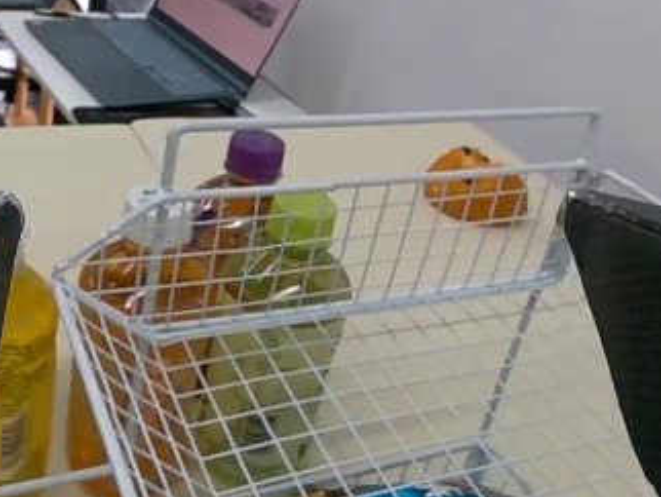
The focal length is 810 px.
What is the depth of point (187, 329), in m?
0.272
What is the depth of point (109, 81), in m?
1.105
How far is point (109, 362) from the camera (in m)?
0.231
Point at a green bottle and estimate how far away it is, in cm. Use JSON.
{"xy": [265, 374], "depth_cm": 32.2}
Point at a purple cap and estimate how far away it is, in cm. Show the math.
Position in the image: (257, 150)
Edges: (229, 150), (281, 161)
Apparent size = sqrt((281 - 229)^2 + (161 - 150)^2) = 53 px
True size: about 2.6 cm
Depth = focal length * true size / apparent size = 810 * 2.6 / 53 = 39.7 cm
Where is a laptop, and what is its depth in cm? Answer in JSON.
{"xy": [202, 46], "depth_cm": 121.7}
